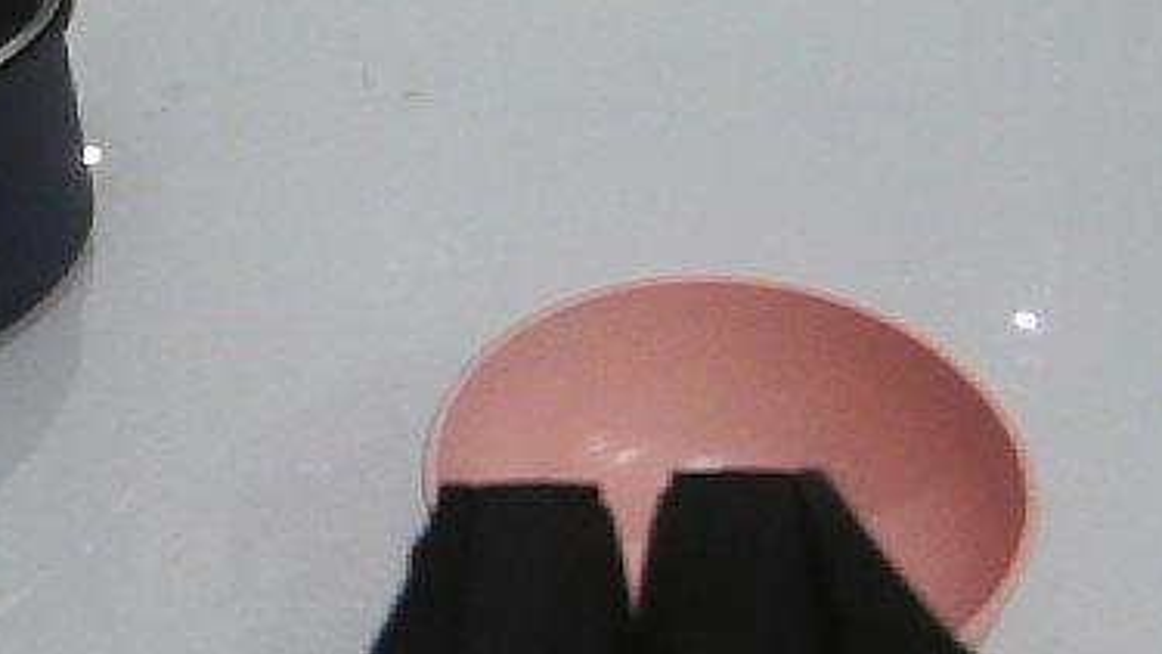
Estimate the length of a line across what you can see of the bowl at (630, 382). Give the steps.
Real size ≈ 13.2 cm
Opposite edges: (452, 391), (1029, 487)
Size in pixels = √((1029 - 452)² + (487 - 391)²) = 585 px
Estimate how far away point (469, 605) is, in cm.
9.4
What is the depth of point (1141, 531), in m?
0.404
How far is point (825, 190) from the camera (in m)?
0.541
